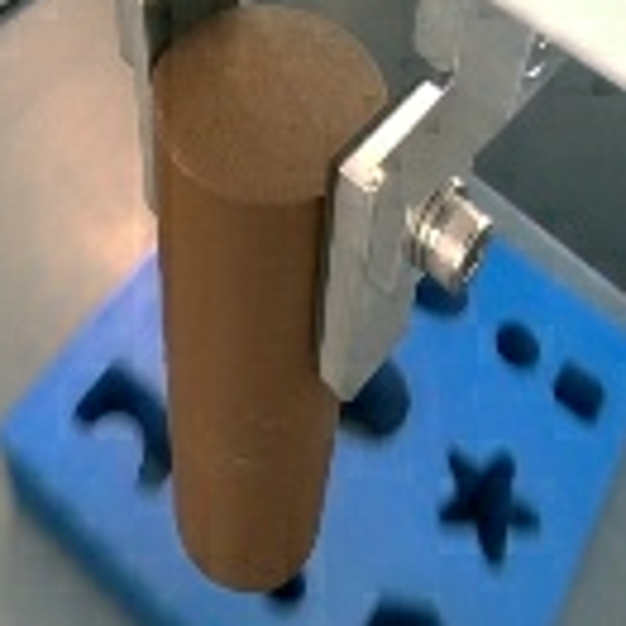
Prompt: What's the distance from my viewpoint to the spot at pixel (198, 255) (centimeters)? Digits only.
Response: 11.9

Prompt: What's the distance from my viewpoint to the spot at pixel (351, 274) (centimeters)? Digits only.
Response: 11.4

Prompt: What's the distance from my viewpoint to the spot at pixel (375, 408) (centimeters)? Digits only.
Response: 38.5

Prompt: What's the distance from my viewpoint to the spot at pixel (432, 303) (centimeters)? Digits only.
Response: 40.5

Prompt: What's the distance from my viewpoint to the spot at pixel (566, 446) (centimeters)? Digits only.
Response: 35.5

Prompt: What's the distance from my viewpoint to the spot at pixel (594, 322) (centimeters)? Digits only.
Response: 39.5

